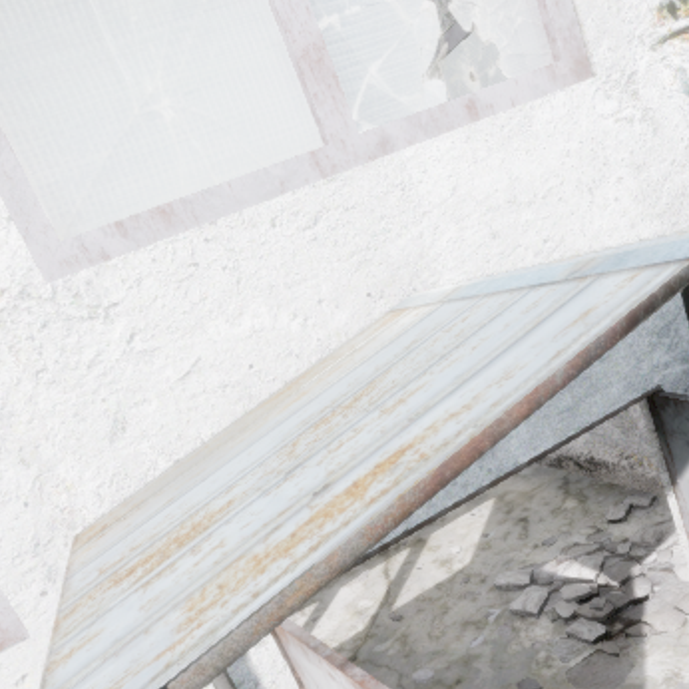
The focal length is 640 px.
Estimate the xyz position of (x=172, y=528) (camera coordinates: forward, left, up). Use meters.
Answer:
(1.71, 0.47, -0.52)

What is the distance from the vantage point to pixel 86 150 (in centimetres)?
1197

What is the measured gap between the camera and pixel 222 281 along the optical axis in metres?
2.64

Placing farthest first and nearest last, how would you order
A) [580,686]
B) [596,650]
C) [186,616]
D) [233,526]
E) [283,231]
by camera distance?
[596,650] → [580,686] → [283,231] → [233,526] → [186,616]

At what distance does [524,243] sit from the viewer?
3.13 m

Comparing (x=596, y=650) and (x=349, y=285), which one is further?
(x=596, y=650)

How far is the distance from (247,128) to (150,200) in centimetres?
584

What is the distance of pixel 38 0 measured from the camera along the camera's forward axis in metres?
6.99

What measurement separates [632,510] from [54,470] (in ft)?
19.0

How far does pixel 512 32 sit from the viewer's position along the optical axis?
20.0ft

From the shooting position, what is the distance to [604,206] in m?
3.29

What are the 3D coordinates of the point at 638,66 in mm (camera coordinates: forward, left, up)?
(3365, -1467, 1351)

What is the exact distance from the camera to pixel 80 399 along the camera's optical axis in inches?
96.1

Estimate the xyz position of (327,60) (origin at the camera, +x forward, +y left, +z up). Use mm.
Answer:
(2853, 66, 1153)

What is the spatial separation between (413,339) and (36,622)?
179 cm

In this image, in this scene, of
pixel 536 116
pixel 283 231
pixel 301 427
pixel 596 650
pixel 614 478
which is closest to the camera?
pixel 301 427

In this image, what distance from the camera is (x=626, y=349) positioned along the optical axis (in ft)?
10.9

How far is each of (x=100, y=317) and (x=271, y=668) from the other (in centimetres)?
164

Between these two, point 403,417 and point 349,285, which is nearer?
point 403,417

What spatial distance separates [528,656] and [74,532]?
156 inches

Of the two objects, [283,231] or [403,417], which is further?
[283,231]

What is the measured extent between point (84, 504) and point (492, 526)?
225 inches

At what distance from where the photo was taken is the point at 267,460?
1779 mm
